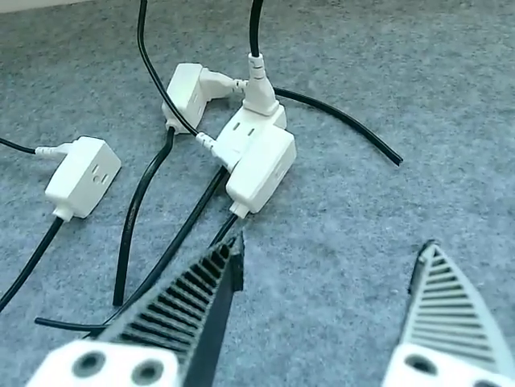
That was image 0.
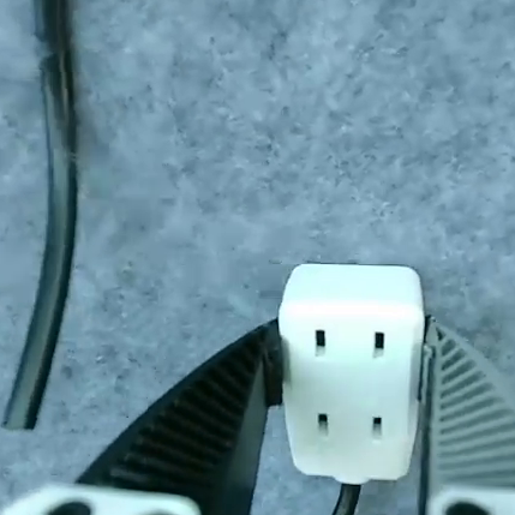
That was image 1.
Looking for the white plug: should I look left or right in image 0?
Left.

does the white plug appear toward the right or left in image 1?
Right.

